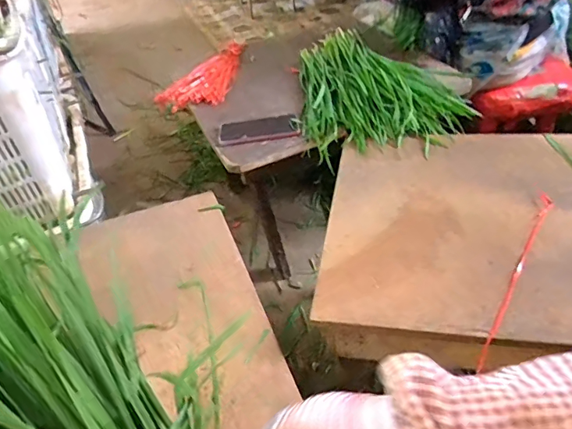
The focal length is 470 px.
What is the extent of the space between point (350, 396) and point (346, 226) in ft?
1.379

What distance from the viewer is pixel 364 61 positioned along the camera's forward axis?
1.068m

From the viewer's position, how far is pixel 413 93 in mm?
988

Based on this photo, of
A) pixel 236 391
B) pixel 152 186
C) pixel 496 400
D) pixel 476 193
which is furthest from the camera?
pixel 152 186

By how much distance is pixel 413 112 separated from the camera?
95.3 cm

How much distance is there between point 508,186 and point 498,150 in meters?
0.098

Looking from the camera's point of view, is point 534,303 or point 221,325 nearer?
point 534,303

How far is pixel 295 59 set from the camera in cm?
121.8

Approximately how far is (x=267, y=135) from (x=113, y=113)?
1100 mm

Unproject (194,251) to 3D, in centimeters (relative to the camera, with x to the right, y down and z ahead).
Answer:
(-15.8, 6.4, 81.8)

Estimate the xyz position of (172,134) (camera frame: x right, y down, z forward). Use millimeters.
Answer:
(-442, -313, 1845)

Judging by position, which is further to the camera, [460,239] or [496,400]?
[460,239]

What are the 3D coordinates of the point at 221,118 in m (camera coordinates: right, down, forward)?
(-0.144, -0.215, 1.050)

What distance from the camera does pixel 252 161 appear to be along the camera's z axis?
0.920 metres

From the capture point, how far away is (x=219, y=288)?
754 mm

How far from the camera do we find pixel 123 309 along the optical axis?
0.427m

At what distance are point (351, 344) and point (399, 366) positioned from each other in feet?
1.121

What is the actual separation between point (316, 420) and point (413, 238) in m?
0.440

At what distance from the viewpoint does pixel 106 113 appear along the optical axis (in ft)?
6.018

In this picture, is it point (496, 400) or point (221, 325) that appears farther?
point (221, 325)

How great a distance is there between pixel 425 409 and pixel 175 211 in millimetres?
675

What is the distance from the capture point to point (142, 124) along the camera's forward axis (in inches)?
72.68

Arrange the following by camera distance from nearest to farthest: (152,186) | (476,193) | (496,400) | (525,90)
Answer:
(496,400), (476,193), (525,90), (152,186)
